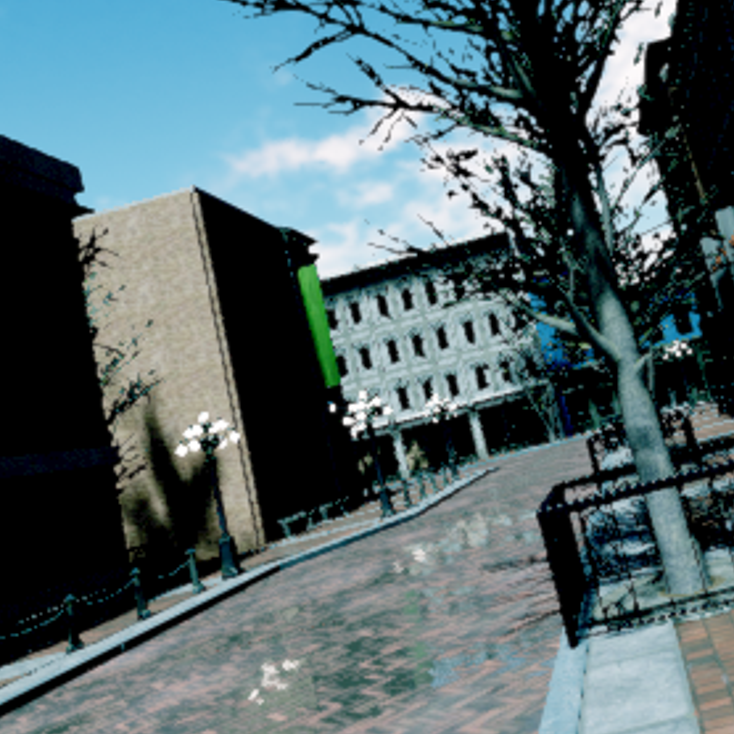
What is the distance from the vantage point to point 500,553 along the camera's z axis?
43.4ft

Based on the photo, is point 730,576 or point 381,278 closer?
point 730,576

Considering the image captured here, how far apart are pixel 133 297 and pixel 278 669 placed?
21.8m

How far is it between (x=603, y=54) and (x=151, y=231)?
24412mm

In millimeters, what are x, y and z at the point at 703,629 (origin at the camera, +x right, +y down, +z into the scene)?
(2408, 1876, 5896)

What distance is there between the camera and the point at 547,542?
6.44 metres

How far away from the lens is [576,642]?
20.9ft

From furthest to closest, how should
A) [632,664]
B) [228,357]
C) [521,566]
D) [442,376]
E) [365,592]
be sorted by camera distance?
[442,376], [228,357], [365,592], [521,566], [632,664]

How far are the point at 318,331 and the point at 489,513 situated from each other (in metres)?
17.6

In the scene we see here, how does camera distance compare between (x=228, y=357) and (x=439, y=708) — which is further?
(x=228, y=357)

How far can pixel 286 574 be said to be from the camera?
1912cm

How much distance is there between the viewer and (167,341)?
29.3 m

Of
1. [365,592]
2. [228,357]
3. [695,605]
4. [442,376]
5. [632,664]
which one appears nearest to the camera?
[632,664]

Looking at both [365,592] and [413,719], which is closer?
[413,719]

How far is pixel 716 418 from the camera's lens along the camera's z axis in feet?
97.5

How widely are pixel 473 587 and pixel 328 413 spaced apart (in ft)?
85.6

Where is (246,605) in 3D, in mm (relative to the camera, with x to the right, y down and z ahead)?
(-1871, 4001, 15775)

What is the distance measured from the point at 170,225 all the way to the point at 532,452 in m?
24.7

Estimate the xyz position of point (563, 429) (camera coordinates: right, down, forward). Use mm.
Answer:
(12129, 3771, 51059)

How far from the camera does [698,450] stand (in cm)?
795

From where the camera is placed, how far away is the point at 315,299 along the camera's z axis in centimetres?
3603

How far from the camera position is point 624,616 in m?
6.79

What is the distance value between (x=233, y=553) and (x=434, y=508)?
752cm
